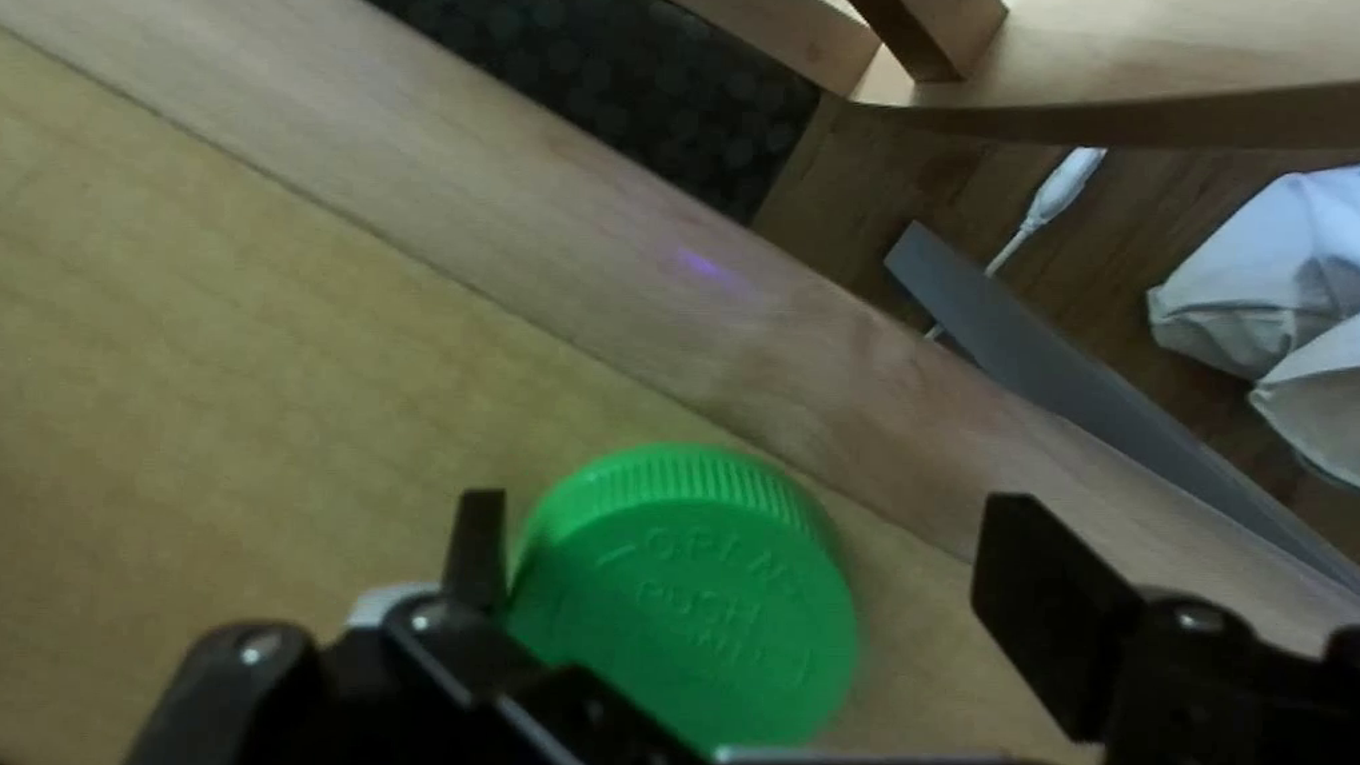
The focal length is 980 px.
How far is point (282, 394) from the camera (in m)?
0.17
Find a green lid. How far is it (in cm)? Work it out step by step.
Location: (689, 610)
Opposite edges: (542, 497), (852, 675)
Apparent size = √((852 − 542)² + (675 − 497)²) = 357 px
Physical size ≈ 6.0 cm
Depth = focal length × physical size ÷ apparent size = 980 × 6.0 ÷ 357 = 16.5 cm
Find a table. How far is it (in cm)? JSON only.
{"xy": [135, 327], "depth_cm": 16.1}
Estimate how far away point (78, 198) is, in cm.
15.3
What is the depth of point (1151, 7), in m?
0.25
